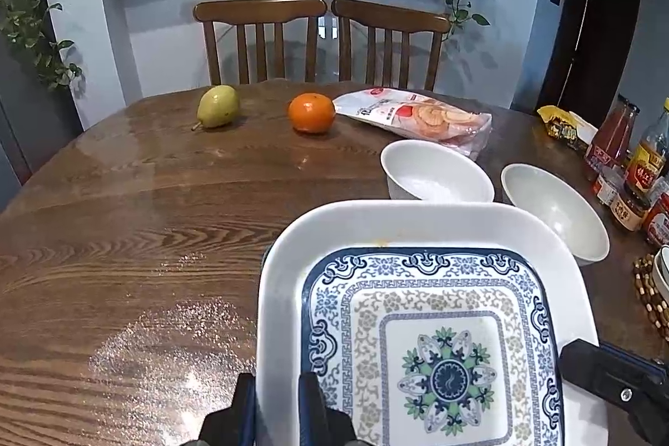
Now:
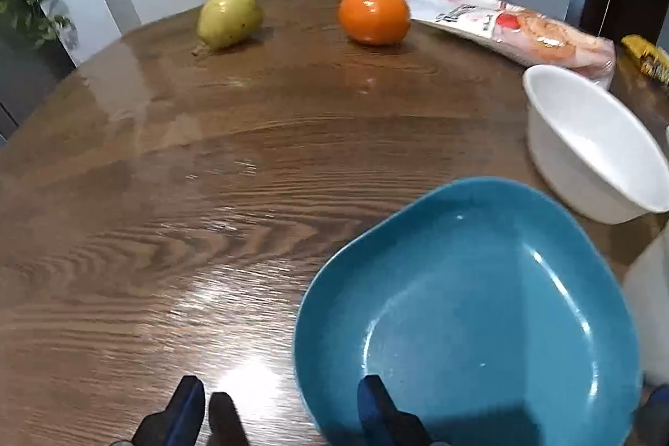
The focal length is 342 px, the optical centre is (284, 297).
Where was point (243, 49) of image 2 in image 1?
[225, 130]
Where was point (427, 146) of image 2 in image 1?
[327, 195]
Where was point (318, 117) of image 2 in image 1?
[266, 179]
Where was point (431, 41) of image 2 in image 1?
[352, 128]
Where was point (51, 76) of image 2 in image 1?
[58, 119]
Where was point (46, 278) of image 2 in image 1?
[90, 253]
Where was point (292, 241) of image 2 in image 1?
[243, 239]
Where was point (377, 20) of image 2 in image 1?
[311, 117]
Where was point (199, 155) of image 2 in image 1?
[195, 195]
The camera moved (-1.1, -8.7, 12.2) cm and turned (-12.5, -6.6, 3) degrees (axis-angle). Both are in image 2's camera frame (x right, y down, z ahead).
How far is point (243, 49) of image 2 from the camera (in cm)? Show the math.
Same point in image 1: (225, 130)
Lens distortion: too large to triangulate
Depth ≈ 24.5 cm
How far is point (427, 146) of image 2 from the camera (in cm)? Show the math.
Same point in image 1: (327, 195)
Lens distortion: too large to triangulate
Depth ≈ 17.1 cm
